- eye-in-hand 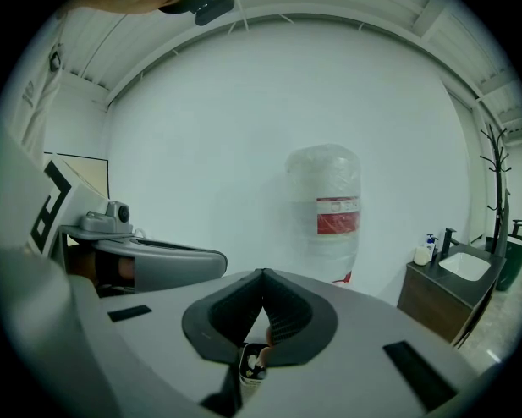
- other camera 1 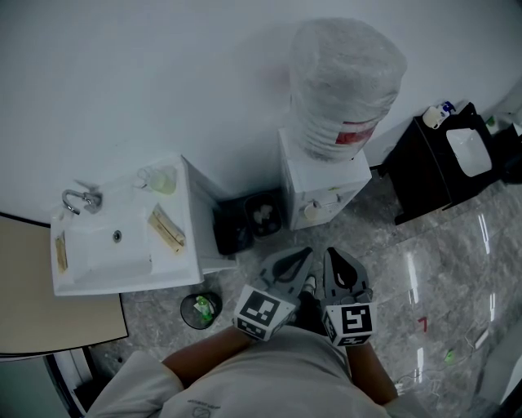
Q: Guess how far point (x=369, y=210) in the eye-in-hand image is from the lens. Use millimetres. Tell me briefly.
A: Looks like 499 millimeters.
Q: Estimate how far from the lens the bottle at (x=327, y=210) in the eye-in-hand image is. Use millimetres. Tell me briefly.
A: Approximately 318 millimeters.
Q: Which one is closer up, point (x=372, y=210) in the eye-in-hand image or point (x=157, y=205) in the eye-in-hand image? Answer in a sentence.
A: Point (x=372, y=210) in the eye-in-hand image is closest.
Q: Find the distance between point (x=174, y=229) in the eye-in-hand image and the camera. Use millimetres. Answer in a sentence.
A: It's roughly 703 millimeters from the lens.
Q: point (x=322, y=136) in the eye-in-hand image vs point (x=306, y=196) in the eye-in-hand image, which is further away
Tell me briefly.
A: Point (x=322, y=136) in the eye-in-hand image, I'd say.
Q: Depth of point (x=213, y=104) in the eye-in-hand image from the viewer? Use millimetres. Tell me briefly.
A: Somewhere near 604 millimeters.
